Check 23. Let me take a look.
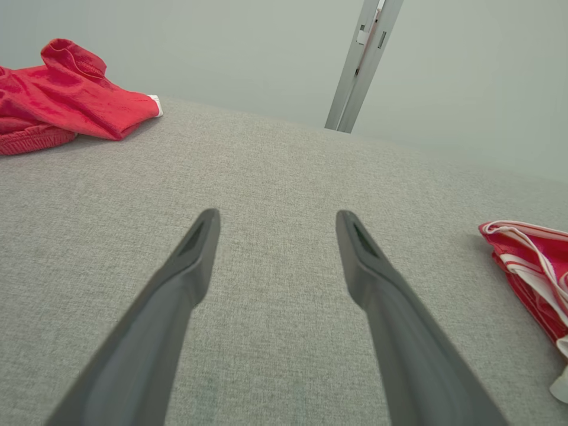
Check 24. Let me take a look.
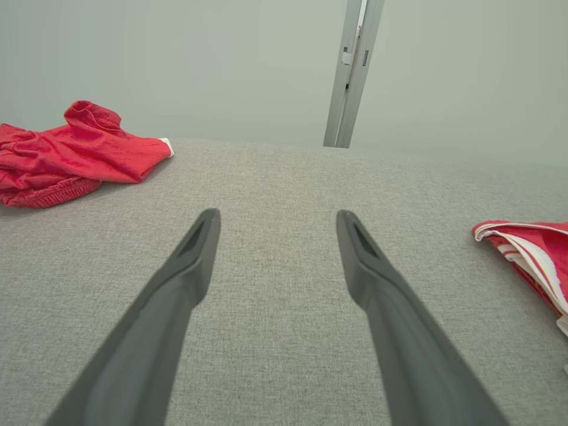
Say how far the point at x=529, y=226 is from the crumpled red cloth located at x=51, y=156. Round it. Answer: 19 in.
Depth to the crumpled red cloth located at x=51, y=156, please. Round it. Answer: 11 in.
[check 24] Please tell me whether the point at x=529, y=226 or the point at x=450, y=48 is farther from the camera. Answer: The point at x=450, y=48.
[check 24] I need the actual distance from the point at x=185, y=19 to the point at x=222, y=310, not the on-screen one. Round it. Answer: 27 in.
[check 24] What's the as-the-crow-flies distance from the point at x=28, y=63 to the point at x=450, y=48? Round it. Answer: 42 in.
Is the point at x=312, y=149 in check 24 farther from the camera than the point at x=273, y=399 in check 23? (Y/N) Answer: Y.
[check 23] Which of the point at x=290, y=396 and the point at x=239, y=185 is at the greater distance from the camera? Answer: The point at x=239, y=185.
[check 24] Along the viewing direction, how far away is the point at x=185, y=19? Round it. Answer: 25 in.
